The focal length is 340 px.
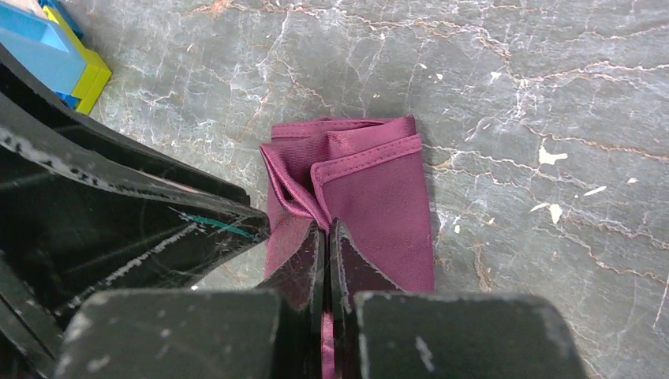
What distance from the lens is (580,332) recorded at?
144 mm

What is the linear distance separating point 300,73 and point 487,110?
0.111 metres

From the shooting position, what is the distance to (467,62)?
16.9cm

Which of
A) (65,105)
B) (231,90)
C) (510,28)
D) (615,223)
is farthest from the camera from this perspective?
(231,90)

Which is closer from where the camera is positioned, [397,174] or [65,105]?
[65,105]

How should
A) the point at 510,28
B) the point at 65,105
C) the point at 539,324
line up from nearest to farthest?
the point at 539,324 → the point at 65,105 → the point at 510,28

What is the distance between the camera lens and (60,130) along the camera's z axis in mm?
111

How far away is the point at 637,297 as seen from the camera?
13.7cm

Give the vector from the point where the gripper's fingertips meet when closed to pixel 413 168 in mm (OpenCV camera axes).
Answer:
(41, -28, 18)

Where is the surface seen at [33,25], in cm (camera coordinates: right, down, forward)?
(-24.1, -13.3, 27.3)

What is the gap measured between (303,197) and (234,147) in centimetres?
11.1

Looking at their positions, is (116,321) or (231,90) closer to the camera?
(116,321)

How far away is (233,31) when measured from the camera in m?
0.234

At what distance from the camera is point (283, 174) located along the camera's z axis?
0.136 meters

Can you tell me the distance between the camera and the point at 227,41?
236 millimetres

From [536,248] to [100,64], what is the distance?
34.4 cm

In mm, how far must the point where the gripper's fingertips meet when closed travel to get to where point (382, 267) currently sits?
35

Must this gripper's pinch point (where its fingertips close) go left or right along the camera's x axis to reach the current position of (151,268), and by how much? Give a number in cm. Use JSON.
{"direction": "left", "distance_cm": 6.3}

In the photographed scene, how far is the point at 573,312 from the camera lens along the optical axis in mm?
145

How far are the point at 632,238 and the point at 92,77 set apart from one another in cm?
37.0

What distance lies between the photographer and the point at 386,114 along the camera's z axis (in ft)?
0.608

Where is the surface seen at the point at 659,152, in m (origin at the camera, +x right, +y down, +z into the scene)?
(0.132, -0.015, 0.137)

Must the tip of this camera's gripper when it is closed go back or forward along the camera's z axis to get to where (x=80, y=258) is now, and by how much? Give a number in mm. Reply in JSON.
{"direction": "back", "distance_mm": 45}

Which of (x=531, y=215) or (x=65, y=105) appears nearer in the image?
(x=65, y=105)

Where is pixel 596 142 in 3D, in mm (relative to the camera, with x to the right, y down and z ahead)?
(113, -21, 145)

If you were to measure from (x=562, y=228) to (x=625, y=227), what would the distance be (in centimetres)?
2.2

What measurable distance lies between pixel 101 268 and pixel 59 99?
0.061 meters
